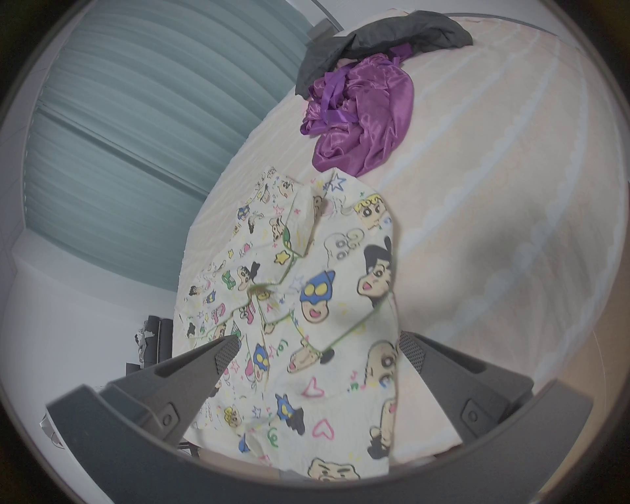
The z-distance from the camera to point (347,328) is 14 cm.
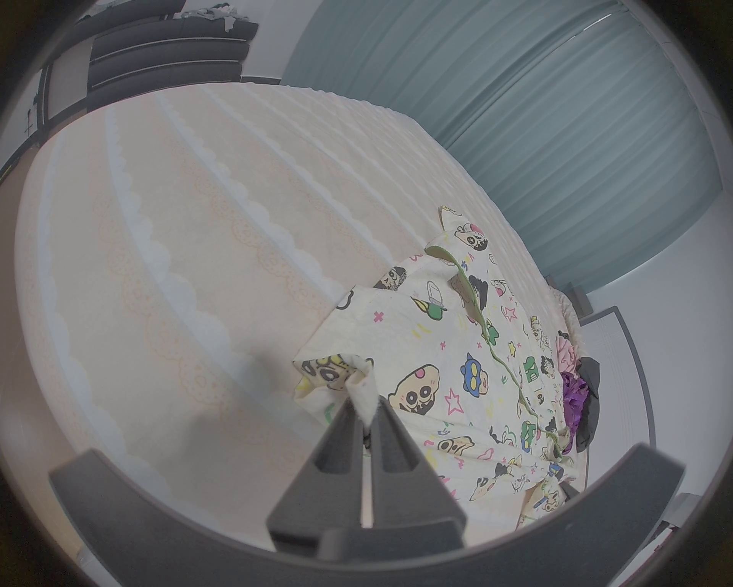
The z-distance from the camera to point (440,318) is 15 cm.
